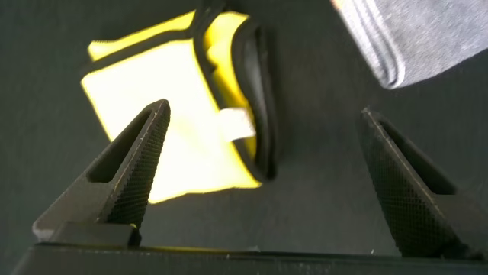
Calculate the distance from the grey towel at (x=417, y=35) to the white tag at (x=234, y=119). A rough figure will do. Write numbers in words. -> One hundred eighty millimetres.
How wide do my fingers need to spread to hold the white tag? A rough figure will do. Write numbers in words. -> Twenty-five millimetres.
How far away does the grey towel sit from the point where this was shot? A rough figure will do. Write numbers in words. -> Two hundred sixteen millimetres.
